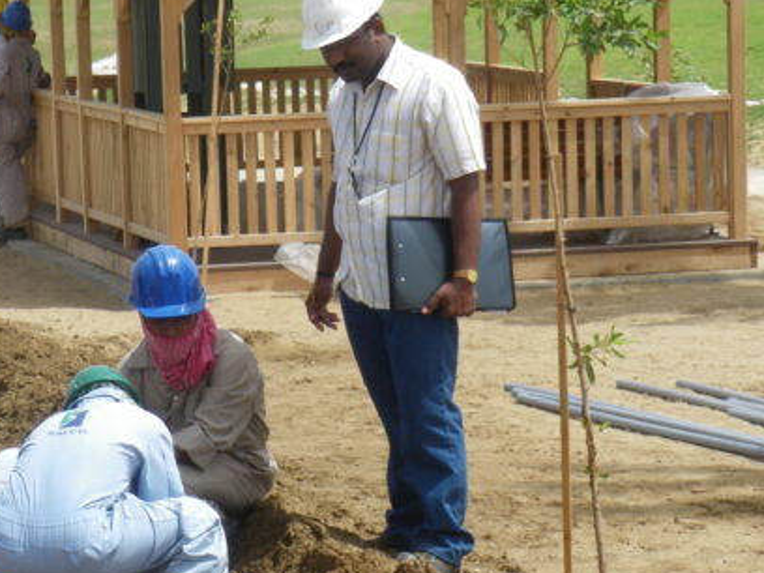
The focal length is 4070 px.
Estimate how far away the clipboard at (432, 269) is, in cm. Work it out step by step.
Edges: (387, 264), (513, 264)
True span ≈ 34.4 cm
Apparent span = 513 - 387 = 126 px
Distance from the camera = focal length * true span / apparent span = 4070 * 34.4 / 126 = 1111.2 cm
